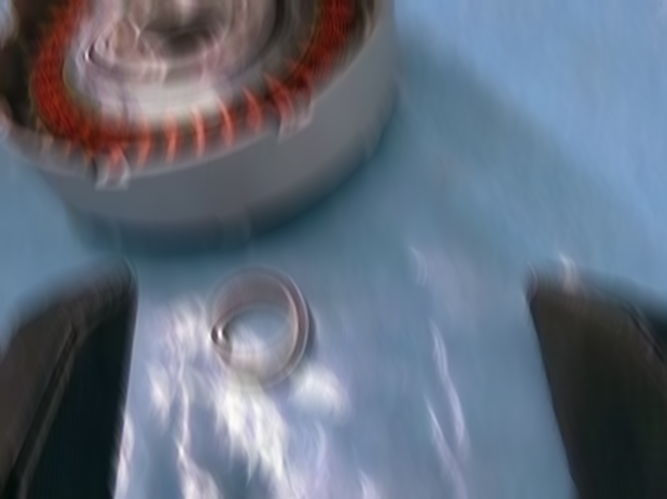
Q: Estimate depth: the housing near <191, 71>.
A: Roughly 140 mm.
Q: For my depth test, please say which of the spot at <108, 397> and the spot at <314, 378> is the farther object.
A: I think the spot at <314, 378>.
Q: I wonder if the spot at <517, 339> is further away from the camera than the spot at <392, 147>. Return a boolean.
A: false
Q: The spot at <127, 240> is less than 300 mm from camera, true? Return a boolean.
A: true
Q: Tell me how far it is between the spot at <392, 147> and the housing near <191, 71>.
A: About 47 mm.
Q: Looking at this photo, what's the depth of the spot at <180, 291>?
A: Maybe 142 mm.
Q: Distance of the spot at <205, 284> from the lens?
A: I'd say 142 mm.
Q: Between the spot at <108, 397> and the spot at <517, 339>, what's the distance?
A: I'd say 73 mm.
